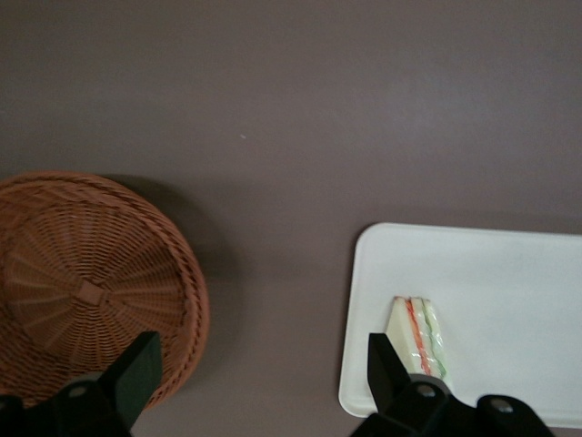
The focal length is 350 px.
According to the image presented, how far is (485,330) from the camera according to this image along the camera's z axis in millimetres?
448

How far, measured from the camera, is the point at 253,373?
0.46 metres

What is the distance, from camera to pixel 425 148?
39.8 centimetres

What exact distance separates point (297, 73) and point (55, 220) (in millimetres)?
317

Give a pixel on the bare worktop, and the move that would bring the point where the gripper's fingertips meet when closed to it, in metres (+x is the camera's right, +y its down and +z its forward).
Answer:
(273,136), offset (-0.010, -0.149, 0.229)

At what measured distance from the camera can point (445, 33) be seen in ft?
1.22

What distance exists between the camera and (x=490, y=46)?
0.38m

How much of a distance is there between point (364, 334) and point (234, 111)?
312 millimetres

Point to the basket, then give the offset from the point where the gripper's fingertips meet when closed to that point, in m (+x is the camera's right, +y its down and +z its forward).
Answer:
[91, 283], offset (-0.227, 0.019, 0.251)

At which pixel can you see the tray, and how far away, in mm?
[509, 300], 440 mm

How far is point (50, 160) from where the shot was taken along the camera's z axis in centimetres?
39.5

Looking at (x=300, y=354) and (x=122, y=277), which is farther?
(x=300, y=354)

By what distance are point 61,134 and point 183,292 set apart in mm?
223

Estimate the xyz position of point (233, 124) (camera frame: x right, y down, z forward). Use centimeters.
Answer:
(-6.6, -10.9, 38.9)

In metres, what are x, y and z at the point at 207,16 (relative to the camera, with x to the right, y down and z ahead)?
(-0.089, -0.215, 0.365)

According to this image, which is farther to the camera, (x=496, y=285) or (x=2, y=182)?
(x=496, y=285)

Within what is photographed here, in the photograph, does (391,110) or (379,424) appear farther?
(391,110)

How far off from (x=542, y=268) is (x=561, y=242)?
0.04 meters

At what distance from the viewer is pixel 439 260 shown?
42.6cm

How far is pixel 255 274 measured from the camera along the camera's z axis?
16.92 inches
